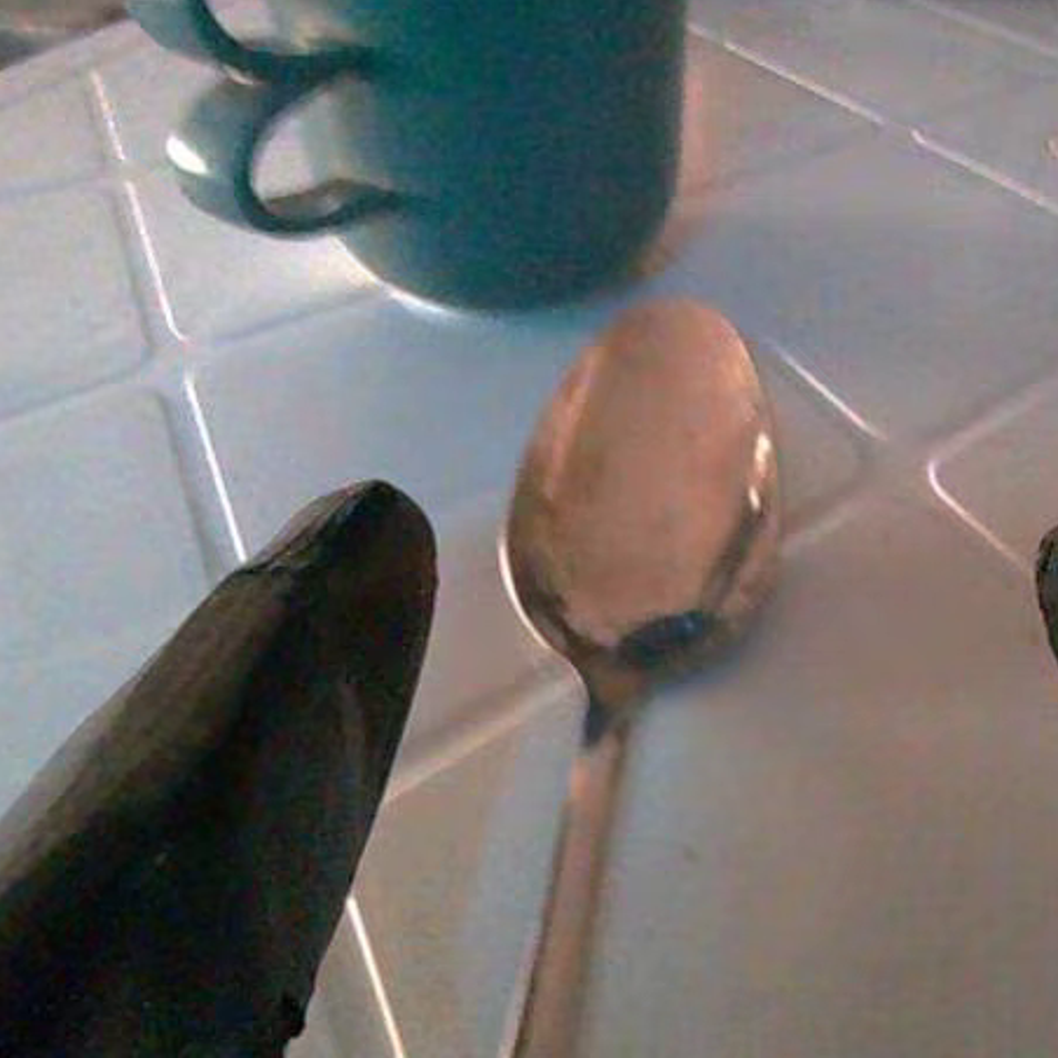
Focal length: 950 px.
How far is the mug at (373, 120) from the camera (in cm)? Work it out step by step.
Real size ≈ 8.4 cm
Edges: (181, 120), (679, 120)
Size in pixels = 679 - 181 = 498 px
Depth = focal length · real size / size in pixels = 950 · 8.4 / 498 = 16.0 cm
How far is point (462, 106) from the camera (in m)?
0.148
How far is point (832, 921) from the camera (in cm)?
9.8
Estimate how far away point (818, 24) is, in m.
0.342
